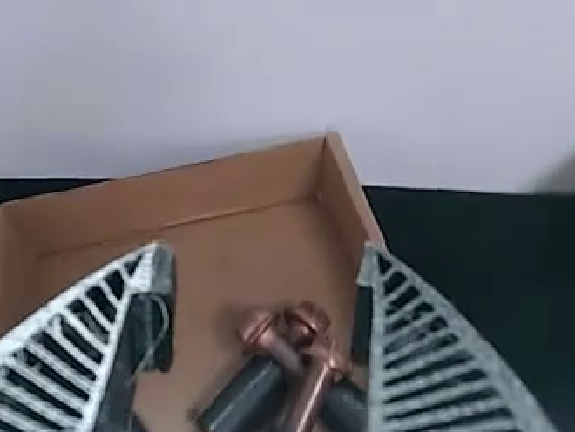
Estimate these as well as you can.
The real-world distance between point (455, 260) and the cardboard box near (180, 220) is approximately 12.3 cm.
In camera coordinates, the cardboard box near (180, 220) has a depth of 35.4 cm.
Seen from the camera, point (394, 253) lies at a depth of 35.4 cm.
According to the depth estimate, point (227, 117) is 33.2 cm from the camera.
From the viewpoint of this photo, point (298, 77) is 31.3 cm away.
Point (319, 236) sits 34.9 cm from the camera.
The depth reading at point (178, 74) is 31.3 cm.
